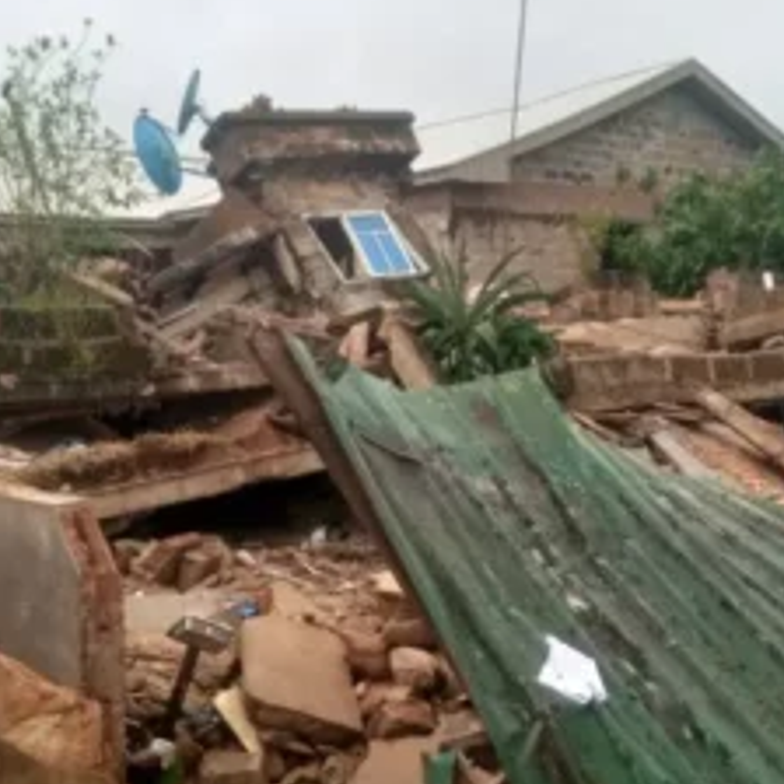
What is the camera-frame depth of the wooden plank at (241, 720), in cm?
543.2
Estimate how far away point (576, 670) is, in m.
3.555
